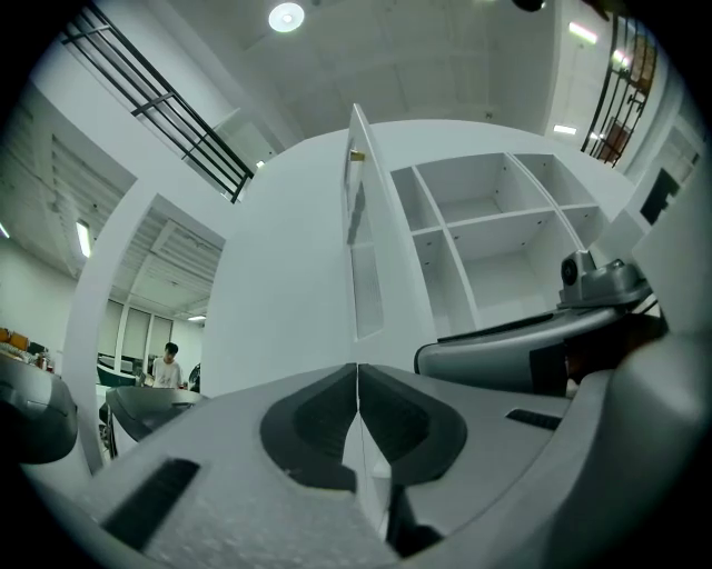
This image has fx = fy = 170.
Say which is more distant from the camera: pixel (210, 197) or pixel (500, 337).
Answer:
pixel (210, 197)
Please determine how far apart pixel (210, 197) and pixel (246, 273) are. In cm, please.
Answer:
103.8 centimeters
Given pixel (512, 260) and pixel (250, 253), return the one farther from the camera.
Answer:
pixel (250, 253)
